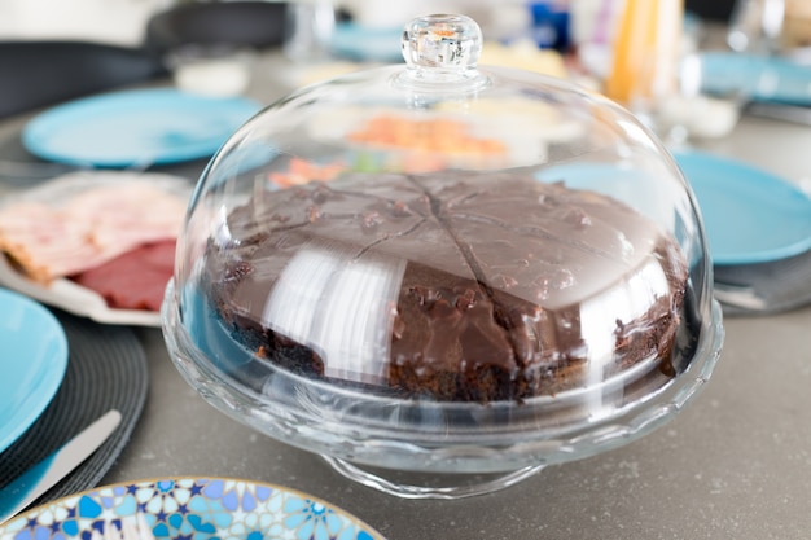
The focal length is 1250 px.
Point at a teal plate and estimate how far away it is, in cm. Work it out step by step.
Pixel: (136, 127)
Endpoints: (22, 137), (258, 109)
Size in pixels = sqrt((258 - 22)^2 + (137 - 109)^2) = 238 px
Actual size ≈ 23.3 cm
Depth = focal length * actual size / size in pixels = 1250 * 23.3 / 238 = 122.4 cm
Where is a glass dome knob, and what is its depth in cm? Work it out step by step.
Pixel: (442, 47)
Endpoints: (402, 47), (481, 47)
Size in pixels = 481 - 402 = 79 px
Actual size ≈ 4.5 cm
Depth = focal length * actual size / size in pixels = 1250 * 4.5 / 79 = 71.2 cm
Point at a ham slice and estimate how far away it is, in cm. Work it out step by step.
Pixel: (132, 277)
Endpoints: (79, 284), (174, 263)
Size in pixels = sqrt((174 - 79)^2 + (284 - 263)^2) = 97 px
Actual size ≈ 6.7 cm
Depth = focal length * actual size / size in pixels = 1250 * 6.7 / 97 = 86.3 cm
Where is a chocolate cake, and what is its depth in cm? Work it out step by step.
Pixel: (446, 284)
Endpoints: (205, 272), (683, 295)
Size in pixels = sqrt((683 - 205)^2 + (295 - 272)^2) = 479 px
Actual size ≈ 25.7 cm
Depth = focal length * actual size / size in pixels = 1250 * 25.7 / 479 = 67.1 cm
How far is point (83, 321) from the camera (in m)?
0.847
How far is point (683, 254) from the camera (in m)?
0.729
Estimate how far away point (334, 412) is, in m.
0.648
